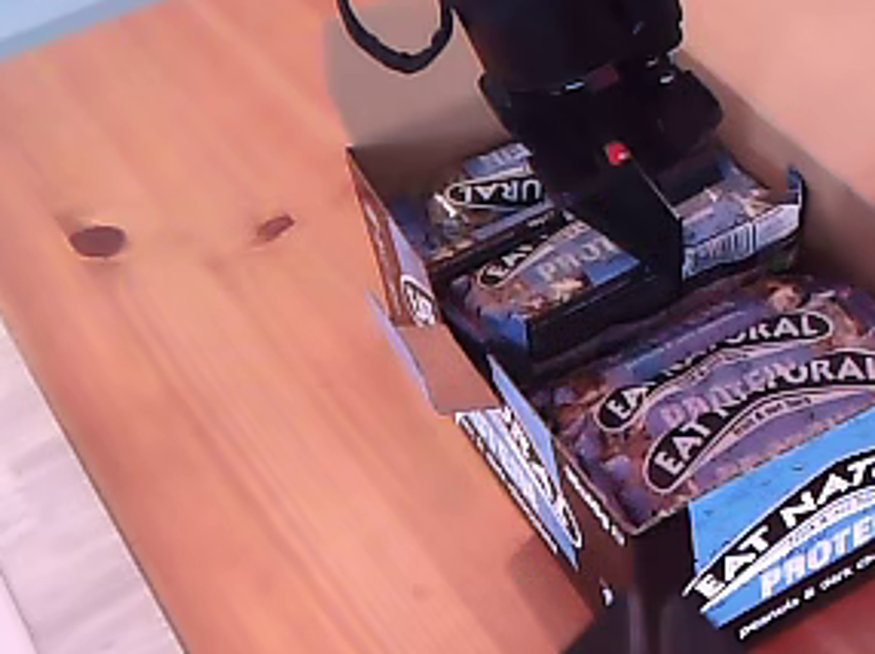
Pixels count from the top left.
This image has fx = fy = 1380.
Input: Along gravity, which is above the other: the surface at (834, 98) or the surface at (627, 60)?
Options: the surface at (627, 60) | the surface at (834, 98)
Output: the surface at (627, 60)
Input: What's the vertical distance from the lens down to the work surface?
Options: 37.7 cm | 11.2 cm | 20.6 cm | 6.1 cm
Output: 37.7 cm
